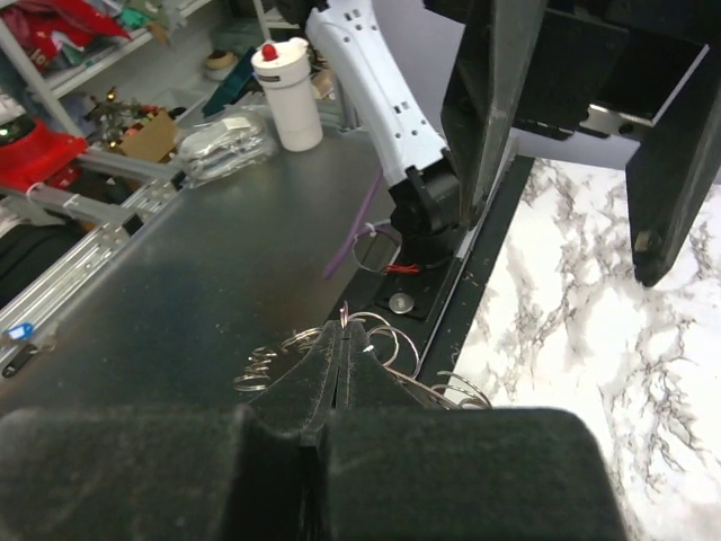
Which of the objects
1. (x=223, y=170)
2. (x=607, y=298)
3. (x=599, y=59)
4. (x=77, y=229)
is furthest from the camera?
(x=77, y=229)

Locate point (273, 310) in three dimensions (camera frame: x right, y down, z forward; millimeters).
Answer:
(-115, 48, 566)

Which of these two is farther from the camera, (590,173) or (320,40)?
(590,173)

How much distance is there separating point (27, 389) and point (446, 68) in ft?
2.425

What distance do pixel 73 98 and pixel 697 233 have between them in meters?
2.233

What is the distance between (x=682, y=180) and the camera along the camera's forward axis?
0.143 m

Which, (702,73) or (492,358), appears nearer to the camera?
(702,73)

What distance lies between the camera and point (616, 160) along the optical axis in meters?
0.664

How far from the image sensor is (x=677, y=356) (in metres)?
0.452

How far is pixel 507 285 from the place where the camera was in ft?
1.779

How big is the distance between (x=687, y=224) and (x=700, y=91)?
0.050m

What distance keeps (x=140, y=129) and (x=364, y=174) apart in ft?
5.037

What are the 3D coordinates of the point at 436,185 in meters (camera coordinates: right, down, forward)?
(0.077, -0.093, 0.469)

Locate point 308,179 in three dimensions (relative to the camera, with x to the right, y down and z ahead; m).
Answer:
(-0.092, -0.155, 0.737)

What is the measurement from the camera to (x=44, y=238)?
813 millimetres

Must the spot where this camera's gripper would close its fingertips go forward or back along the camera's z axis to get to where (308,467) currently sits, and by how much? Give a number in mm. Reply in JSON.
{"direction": "back", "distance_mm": 95}

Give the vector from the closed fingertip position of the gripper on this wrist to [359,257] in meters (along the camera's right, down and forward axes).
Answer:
(0.001, -0.041, 0.457)

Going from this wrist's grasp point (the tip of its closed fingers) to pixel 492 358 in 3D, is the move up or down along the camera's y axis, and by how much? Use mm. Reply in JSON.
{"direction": "down", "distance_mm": 74}

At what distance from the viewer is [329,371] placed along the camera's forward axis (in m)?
0.099

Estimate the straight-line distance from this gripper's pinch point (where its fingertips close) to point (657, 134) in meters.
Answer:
0.146

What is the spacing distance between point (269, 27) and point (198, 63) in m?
0.509

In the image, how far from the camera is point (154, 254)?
673 millimetres

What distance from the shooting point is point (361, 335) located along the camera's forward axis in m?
0.129

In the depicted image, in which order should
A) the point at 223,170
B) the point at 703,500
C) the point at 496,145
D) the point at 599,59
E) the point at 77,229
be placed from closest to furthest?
the point at 496,145 → the point at 599,59 → the point at 703,500 → the point at 223,170 → the point at 77,229

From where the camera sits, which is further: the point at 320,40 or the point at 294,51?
the point at 294,51

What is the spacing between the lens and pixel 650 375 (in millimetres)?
443

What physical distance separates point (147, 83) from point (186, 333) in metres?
2.251
